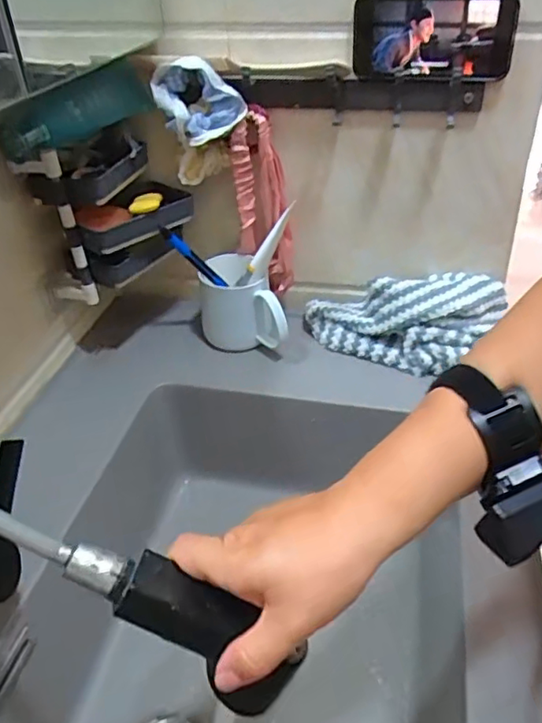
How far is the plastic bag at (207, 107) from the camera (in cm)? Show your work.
Endpoints: (164, 63), (224, 136)
True size ≈ 10.0 cm
Apparent size = sqrt((224 - 164)^2 + (136 - 63)^2) = 94 px
Focal length ≈ 590 px
Depth = focal length * true size / apparent size = 590 * 10.0 / 94 = 62.8 cm
